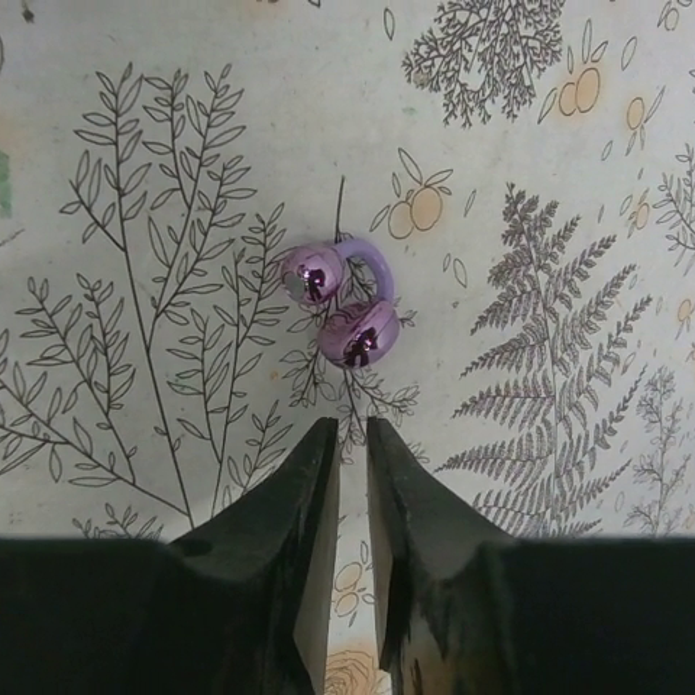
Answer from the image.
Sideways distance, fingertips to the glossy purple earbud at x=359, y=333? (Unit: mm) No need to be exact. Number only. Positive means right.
+2
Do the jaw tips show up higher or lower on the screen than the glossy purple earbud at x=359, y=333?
lower
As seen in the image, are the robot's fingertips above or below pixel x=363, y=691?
above
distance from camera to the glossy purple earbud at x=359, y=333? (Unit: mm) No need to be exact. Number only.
139
